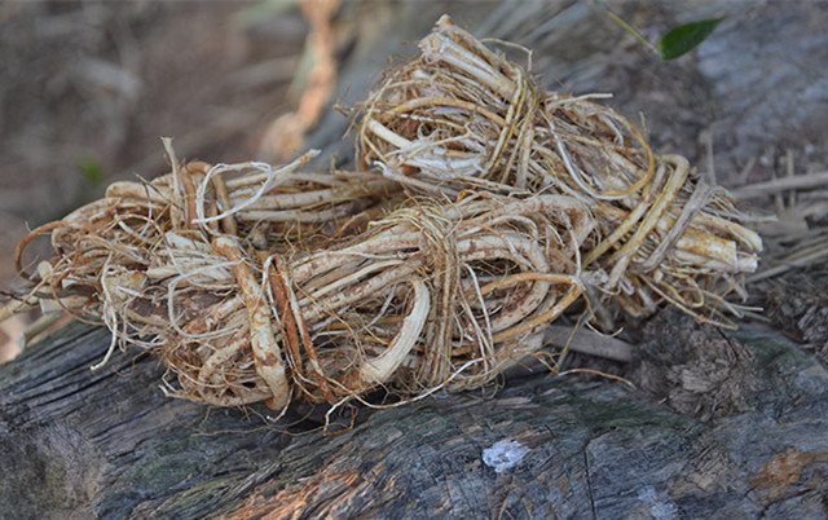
Depth comparison of the bundle of dried roots at (568,157) and the green leaf at (686,38): the farther is the green leaf.
The longest measurement of the bundle of dried roots at (568,157) is around 12.5 cm.
The green leaf at (686,38) and the bundle of dried roots at (568,157) sit about 8.1 cm from each other.
The object referred to as the green leaf at (686,38) is roughly 2.6 cm long.
